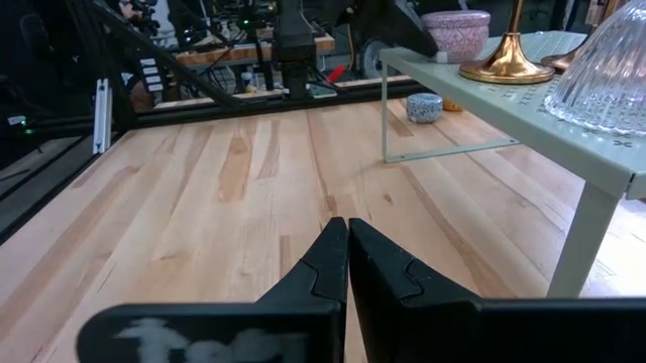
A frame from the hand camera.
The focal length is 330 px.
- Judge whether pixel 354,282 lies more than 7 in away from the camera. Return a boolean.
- false
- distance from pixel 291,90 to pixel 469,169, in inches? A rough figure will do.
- Straight line: 16 in.
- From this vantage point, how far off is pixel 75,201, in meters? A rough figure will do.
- 0.44 m from the camera.
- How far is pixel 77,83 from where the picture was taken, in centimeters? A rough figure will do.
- Its depth is about 67 cm.
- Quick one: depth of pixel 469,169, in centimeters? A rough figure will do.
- It's 42 cm away.
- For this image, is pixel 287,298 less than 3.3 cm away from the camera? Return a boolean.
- false
